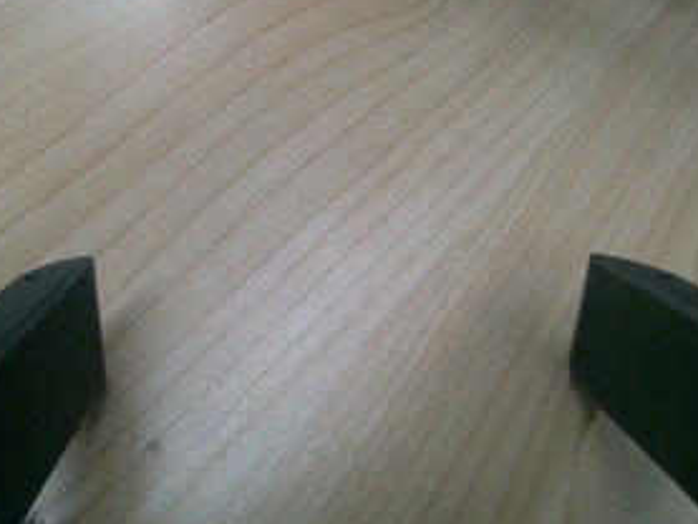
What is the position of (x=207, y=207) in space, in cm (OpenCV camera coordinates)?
(-3.0, -1.2, 11.3)

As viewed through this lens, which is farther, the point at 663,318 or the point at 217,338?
the point at 217,338

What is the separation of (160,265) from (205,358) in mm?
22

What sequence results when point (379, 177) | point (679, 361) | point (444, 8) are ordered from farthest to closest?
point (444, 8)
point (379, 177)
point (679, 361)

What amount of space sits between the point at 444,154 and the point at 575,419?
6.0 cm

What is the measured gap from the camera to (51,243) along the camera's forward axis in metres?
0.106

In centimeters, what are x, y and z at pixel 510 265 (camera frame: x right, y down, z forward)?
(3.2, 0.1, 11.5)

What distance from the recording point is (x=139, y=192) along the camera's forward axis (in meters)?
0.113

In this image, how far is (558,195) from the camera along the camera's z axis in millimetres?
124

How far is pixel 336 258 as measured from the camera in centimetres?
11.2

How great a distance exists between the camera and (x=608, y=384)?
8.7cm

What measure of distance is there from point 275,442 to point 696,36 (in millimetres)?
146

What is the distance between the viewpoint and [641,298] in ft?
0.262

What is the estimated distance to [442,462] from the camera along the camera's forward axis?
97 millimetres

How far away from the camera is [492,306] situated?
111 millimetres

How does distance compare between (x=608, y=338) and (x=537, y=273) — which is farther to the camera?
(x=537, y=273)

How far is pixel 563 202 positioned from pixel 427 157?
3.0cm

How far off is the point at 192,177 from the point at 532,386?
80 millimetres

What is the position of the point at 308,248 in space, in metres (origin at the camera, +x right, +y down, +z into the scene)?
(-0.009, -0.003, 0.112)

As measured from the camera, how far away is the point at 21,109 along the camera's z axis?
4.72 inches

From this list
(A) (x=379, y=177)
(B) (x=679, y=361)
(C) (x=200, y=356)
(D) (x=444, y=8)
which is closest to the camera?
(B) (x=679, y=361)

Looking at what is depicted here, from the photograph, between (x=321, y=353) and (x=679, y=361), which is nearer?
(x=679, y=361)

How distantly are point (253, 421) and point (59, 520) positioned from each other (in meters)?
0.035
